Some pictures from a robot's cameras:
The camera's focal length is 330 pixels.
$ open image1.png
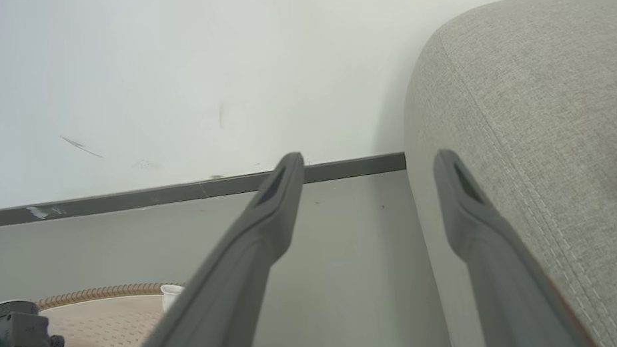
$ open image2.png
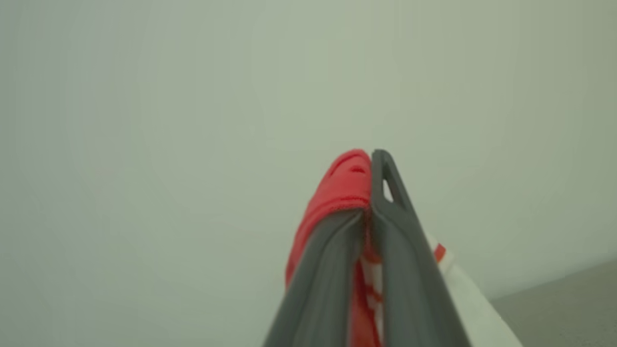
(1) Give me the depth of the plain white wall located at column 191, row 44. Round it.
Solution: 0.48 m.
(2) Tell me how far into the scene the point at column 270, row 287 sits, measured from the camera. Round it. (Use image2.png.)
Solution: 0.59 m.
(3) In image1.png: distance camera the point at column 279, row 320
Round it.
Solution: 0.51 m.
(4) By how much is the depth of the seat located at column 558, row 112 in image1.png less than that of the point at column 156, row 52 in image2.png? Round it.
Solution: 0.30 m.
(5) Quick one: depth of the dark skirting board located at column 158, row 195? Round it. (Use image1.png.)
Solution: 0.71 m.
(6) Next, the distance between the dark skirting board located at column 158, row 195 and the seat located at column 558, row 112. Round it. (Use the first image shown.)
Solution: 0.70 m.
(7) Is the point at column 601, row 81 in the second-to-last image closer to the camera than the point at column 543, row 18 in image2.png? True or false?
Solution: True.
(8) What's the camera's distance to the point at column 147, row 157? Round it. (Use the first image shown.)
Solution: 0.63 m.
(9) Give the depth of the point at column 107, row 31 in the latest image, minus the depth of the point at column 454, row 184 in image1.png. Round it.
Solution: 0.39 m.
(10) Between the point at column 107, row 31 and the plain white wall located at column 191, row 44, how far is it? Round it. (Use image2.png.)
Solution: 0.11 m.
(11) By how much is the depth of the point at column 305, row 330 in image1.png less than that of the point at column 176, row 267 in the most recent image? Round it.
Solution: 0.10 m.
